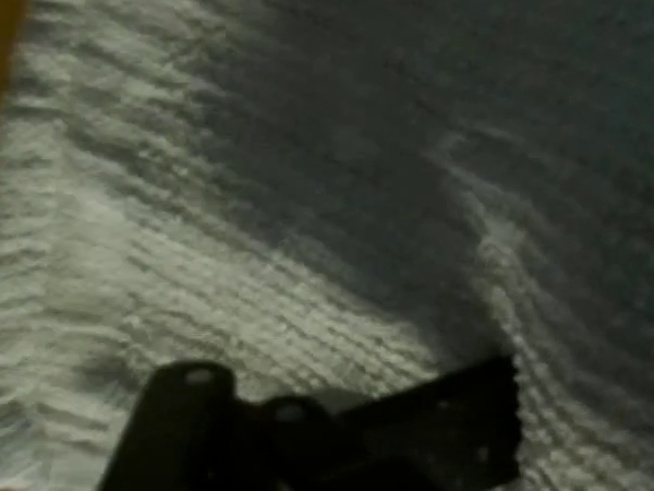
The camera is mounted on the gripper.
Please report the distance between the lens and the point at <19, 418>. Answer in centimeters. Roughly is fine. 19 centimeters
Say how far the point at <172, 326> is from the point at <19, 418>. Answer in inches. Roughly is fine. 2 inches
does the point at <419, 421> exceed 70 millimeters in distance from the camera yep
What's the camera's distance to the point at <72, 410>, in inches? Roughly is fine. 8 inches
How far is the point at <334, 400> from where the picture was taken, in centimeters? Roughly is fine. 18 centimeters
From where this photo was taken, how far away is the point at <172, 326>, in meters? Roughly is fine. 0.18 meters
